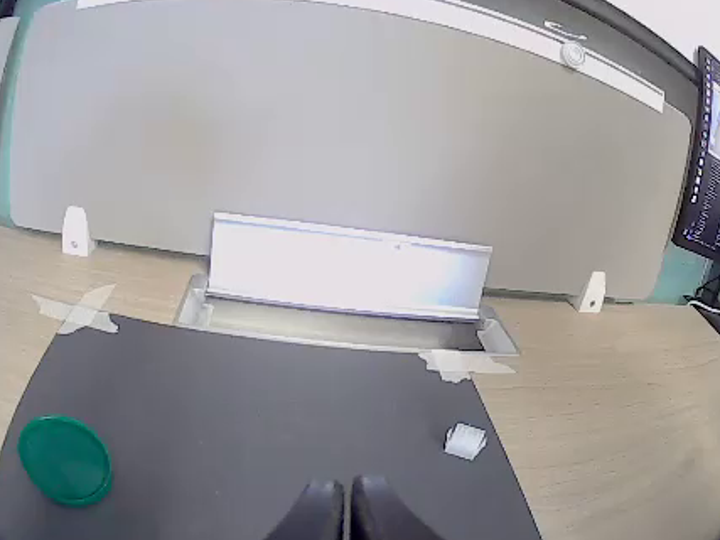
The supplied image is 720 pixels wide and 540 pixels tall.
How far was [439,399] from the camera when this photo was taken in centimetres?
39.3

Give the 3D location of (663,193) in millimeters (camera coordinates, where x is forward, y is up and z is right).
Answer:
(556, 106, 456)

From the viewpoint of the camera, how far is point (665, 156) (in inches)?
20.94

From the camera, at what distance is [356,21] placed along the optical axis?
431 mm

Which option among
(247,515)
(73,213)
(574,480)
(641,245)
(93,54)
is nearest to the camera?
(247,515)

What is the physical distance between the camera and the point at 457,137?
49.8cm

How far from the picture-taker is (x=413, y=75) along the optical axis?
463 millimetres

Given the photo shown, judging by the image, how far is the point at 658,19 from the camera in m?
0.447

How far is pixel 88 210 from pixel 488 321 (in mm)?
503

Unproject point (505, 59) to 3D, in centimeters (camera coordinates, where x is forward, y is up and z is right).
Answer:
(46.2, 23.0, 16.1)

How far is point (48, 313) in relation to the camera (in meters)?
0.369

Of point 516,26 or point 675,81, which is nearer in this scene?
point 516,26

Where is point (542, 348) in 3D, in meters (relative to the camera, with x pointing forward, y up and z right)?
(0.499, -0.092, 0.205)

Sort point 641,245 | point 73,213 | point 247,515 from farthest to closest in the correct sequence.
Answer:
point 641,245, point 73,213, point 247,515

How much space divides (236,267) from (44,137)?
1.044 ft

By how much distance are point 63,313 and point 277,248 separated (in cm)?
26.0

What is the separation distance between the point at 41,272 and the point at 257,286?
0.927 feet

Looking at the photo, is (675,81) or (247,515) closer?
(247,515)

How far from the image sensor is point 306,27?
1.407 ft

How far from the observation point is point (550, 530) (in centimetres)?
25.0

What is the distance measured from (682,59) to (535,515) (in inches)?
26.18

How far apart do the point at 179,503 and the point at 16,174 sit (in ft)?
1.634

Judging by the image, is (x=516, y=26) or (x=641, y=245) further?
(x=641, y=245)
